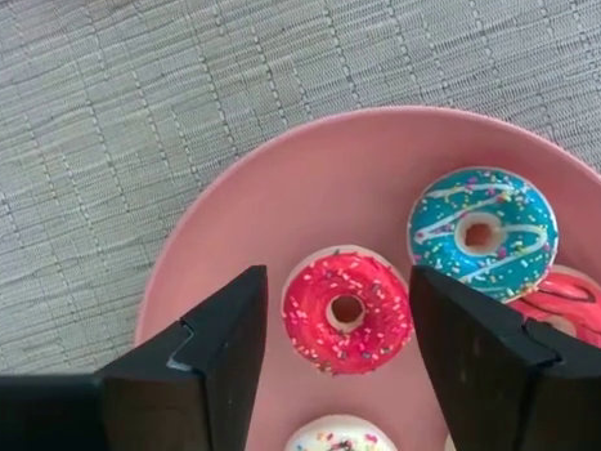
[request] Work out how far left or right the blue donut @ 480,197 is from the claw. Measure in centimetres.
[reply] right 4.8
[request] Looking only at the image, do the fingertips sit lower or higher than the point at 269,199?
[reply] Lower
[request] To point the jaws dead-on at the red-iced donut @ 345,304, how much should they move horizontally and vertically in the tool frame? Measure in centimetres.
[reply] right 0.3, down 2.9
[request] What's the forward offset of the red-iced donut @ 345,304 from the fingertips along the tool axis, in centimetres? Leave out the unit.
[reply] 4.0
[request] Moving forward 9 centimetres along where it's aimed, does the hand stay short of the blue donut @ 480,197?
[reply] Nope
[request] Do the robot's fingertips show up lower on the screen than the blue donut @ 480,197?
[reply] Yep
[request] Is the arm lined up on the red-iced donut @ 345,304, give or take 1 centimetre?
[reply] Nope
